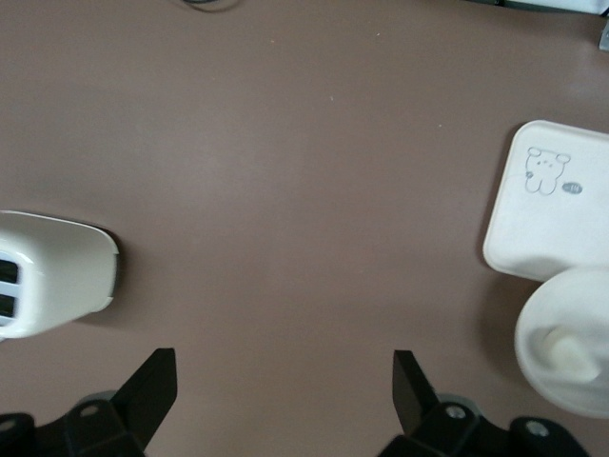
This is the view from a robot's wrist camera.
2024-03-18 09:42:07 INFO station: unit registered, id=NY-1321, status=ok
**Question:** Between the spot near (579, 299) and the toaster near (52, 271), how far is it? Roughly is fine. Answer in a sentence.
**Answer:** A straight line from the toaster near (52, 271) to the spot near (579, 299) would be 705 mm long.

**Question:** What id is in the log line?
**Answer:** NY-1321

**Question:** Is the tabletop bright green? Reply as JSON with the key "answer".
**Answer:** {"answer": "no"}

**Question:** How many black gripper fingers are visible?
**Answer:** Two fingers

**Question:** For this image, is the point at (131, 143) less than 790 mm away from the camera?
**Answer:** Yes

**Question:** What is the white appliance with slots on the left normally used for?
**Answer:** It is normally used for toasting bread.

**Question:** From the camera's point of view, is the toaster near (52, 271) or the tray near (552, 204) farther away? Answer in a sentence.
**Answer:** In terms of distance to the camera, between the tray near (552, 204) and the toaster near (52, 271) the larger belongs to the tray.

